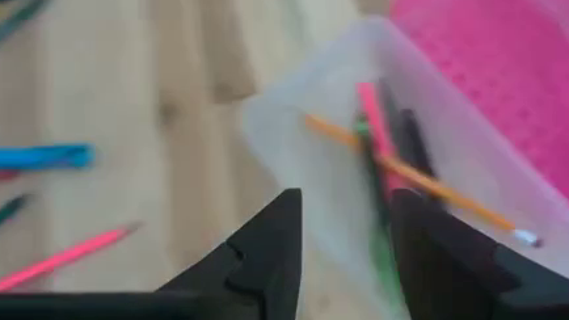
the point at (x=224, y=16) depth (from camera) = 352 millimetres.
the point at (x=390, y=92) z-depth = 316 millimetres.
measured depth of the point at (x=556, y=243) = 273 millimetres.
